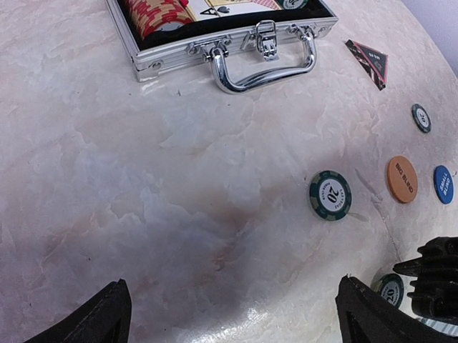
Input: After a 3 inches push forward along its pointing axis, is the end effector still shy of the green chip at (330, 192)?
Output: yes
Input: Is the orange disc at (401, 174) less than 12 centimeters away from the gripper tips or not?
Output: no
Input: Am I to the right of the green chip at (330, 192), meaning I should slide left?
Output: no
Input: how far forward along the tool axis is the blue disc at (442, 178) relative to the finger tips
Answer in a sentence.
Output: Measured along the approach axis, the fingertips are short of the blue disc at (442, 178) by 0.143 meters.
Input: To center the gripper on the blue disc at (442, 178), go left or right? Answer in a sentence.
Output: For alignment with the blue disc at (442, 178), the direction of travel is right.
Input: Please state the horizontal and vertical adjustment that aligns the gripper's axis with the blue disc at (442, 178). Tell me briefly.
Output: Go 0.261 meters right and 0.023 meters down.
